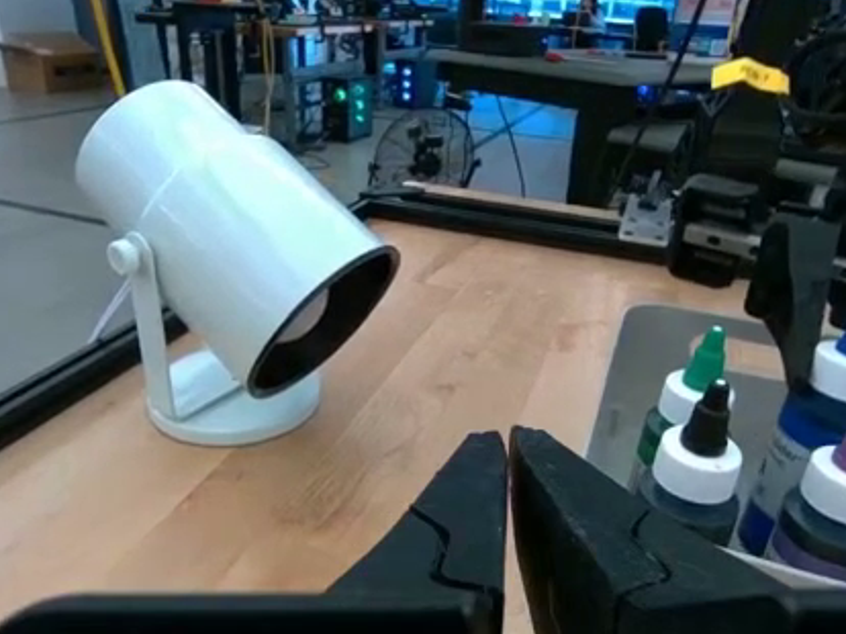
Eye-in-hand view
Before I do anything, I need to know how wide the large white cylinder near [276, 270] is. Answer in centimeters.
About 9.8 centimeters, judging by the image.
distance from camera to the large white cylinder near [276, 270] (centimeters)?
31.6 centimeters, roughly.
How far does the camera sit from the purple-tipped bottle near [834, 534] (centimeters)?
About 22.1 centimeters.
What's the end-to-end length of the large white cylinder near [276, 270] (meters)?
It measures roughly 0.173 meters.
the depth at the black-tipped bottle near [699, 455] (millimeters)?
That's 229 millimeters.
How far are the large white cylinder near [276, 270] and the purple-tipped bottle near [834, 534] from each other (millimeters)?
251 millimeters
